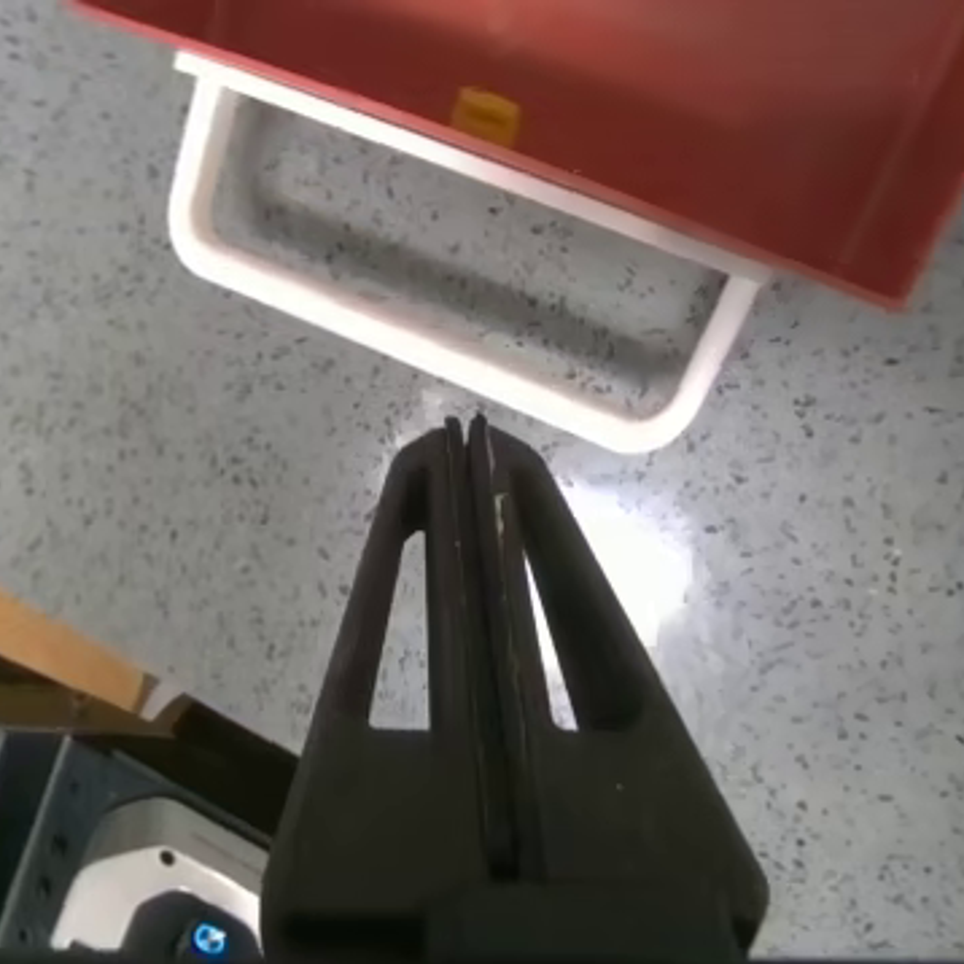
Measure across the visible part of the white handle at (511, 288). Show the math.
True span ≈ 14.9 cm
Edge pixels: (179, 157), (717, 370)
Span in pixels = √((717 − 179)² + (370 − 157)²) = 579 px
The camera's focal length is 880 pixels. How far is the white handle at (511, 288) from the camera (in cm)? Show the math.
Distance from the camera = focal length × true span ÷ span in pixels = 880 × 14.9 ÷ 579 = 22.6 cm
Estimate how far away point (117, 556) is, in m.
0.320
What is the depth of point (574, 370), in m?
0.256
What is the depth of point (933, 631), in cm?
24.5
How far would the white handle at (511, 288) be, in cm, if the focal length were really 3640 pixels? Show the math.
Distance from the camera = focal length × true span ÷ span in pixels = 3640 × 14.9 ÷ 579 = 93.7 cm
